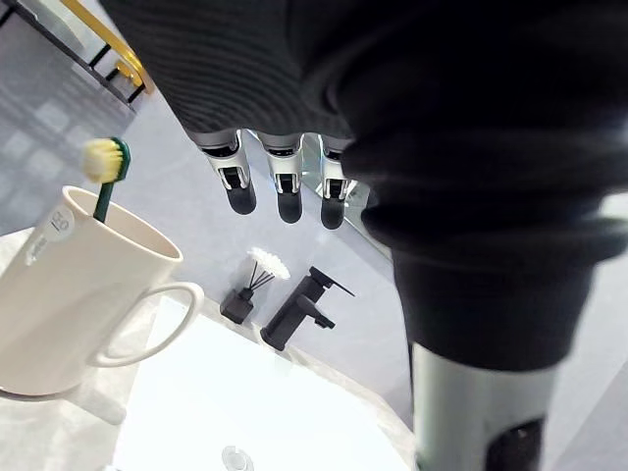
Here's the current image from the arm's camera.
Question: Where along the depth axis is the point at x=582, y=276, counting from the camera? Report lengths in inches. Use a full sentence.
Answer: Looking through the camera, the point at x=582, y=276 is about 1.9 inches away.

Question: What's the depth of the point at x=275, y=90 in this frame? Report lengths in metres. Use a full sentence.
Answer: Measured from the camera, the point at x=275, y=90 is 0.067 metres away.

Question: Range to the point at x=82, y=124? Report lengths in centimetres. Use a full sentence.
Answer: The z-distance from the camera to the point at x=82, y=124 is 43.9 centimetres.

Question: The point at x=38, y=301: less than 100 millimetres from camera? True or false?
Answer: False

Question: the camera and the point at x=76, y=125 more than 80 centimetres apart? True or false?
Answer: False

